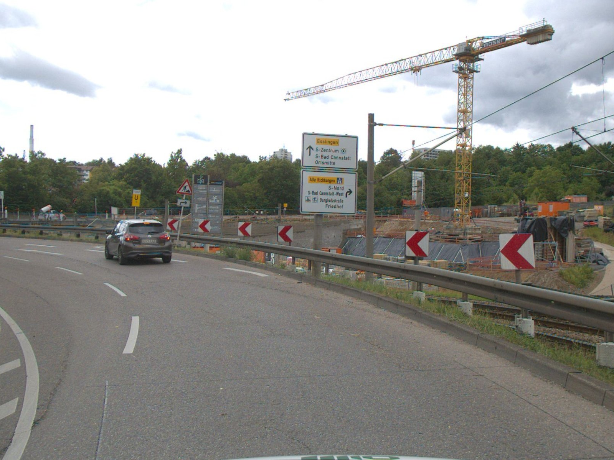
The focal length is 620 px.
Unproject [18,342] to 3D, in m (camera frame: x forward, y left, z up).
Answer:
(8.30, 3.83, -1.42)

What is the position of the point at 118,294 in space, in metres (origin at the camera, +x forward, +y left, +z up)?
(13.74, 4.15, -1.36)

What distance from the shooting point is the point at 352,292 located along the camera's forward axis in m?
13.3

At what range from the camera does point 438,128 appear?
63.6 ft

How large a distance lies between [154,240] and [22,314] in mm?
10540

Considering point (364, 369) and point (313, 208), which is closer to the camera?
point (364, 369)

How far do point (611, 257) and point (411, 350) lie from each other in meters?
78.0

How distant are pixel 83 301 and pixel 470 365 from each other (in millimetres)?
8618

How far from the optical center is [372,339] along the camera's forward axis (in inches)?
320

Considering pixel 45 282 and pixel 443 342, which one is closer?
pixel 443 342

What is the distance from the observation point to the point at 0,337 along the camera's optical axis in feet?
28.4

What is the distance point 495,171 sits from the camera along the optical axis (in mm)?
20084

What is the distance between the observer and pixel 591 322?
22.2 ft

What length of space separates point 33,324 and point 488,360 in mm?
6958

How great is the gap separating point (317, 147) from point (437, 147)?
3.89m

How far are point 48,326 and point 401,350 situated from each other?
18.2ft

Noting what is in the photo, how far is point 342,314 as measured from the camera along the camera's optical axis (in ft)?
34.4

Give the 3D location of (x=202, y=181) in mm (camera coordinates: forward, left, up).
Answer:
(28513, 4792, 2134)

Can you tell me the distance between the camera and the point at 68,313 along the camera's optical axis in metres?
10.9

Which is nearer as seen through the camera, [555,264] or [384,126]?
[384,126]

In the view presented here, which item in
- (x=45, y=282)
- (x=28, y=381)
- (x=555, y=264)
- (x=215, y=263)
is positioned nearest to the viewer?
(x=28, y=381)

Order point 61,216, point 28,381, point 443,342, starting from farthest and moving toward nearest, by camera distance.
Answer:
point 61,216, point 443,342, point 28,381

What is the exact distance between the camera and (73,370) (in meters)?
6.69
